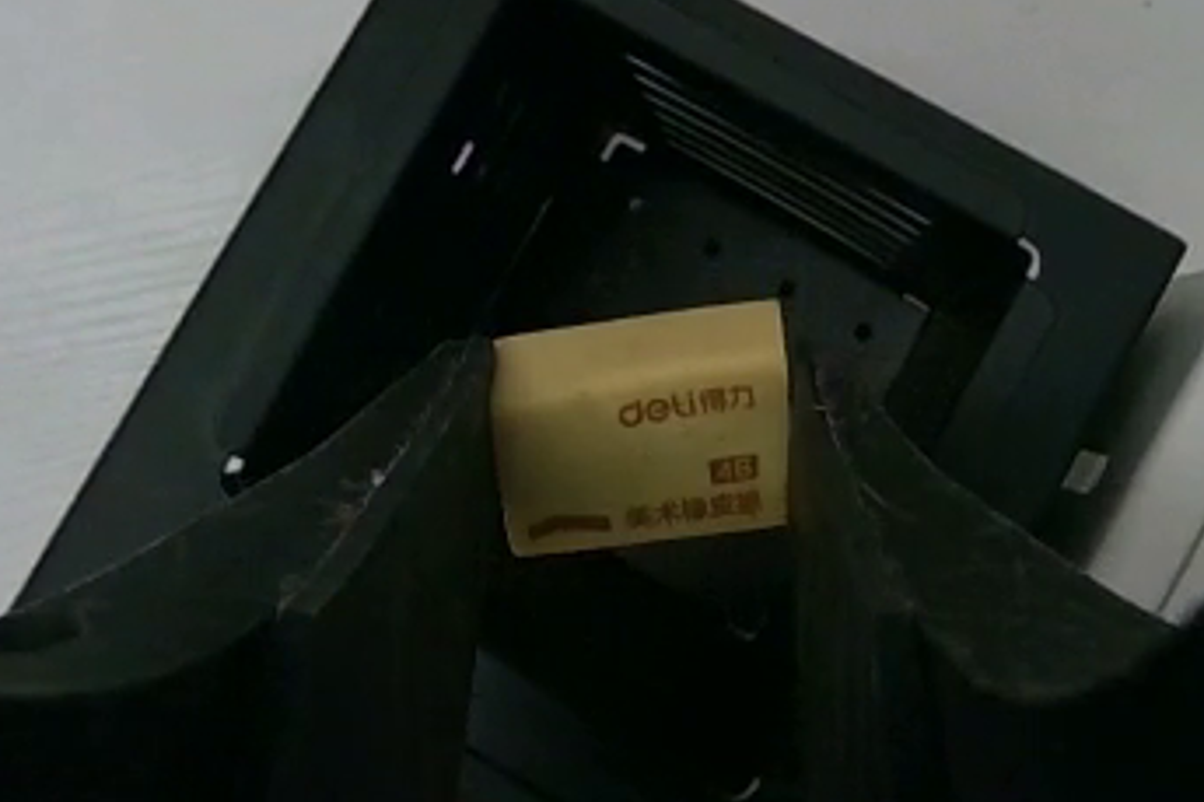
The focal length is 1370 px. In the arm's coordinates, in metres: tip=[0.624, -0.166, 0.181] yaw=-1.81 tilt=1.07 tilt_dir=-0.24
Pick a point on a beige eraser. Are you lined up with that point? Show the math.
Beige eraser: at (638, 429)
Where the gripper would land if lowered straight down: (639, 379)
Error right in the picture ≈ -0.001 m
Error up in the picture ≈ -0.006 m
Picture right, in the arm's axes = (cos(yaw), sin(yaw)) = (cos(-1.81), sin(-1.81)) = (-0.237, -0.972)
Picture up, in the arm's axes = (-sin(yaw), cos(yaw)) = (0.972, -0.237)
Move = error right × picture right + error up × picture up = -0.001 × (-0.237, -0.972) + (-0.006) × (0.972, -0.237) = (-0.006, 0.002) m
Target = tip + move = (0.624, -0.166) + (-0.006, 0.002) = (0.618, -0.164) m
Length of the move = √((-0.006)² + 0.002²) = 0.006 m
Lined up (within 0.02 m)? 0.006 < 0.02, so yes
